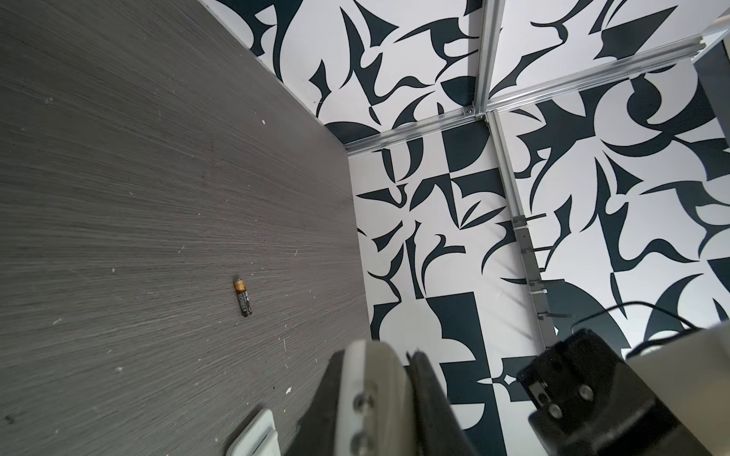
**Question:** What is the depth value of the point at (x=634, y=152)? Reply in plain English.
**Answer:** Roughly 64.4 cm.

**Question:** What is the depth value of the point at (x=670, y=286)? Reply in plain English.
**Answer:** Roughly 59.8 cm.

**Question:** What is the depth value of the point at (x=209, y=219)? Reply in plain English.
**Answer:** Roughly 31.6 cm.

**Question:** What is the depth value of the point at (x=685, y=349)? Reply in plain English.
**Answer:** Roughly 15.2 cm.

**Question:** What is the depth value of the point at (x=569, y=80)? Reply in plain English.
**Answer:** Roughly 68.1 cm.

